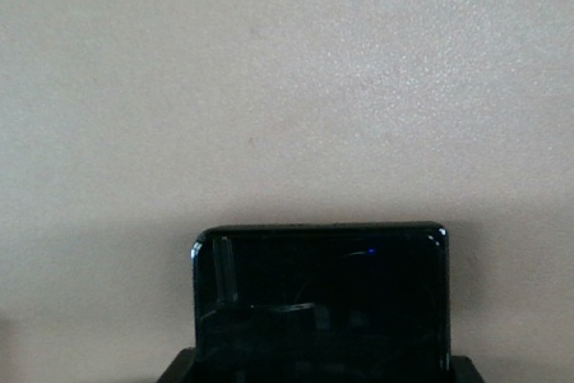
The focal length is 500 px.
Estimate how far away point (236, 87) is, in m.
0.144
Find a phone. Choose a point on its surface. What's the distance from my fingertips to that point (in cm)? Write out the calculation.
Where the fingertips would meet: at (327, 370), depth ≈ 16.4 cm
Phone: at (324, 333), depth ≈ 13.1 cm
Ahead = object depth - fingertip depth = 13.1 - 16.4 = -3.3 cm
Right of the fingertips ≈ 0.1 cm
Down from the fingertips ≈ -2.2 cm
Straight-line distance = sqrt(ahead^2 + right^2 + down^2) = sqrt((-3.3)^2 + 0.1^2 + (-2.2)^2) = 4.0 cm
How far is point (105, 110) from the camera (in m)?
0.145
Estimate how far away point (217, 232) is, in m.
0.133
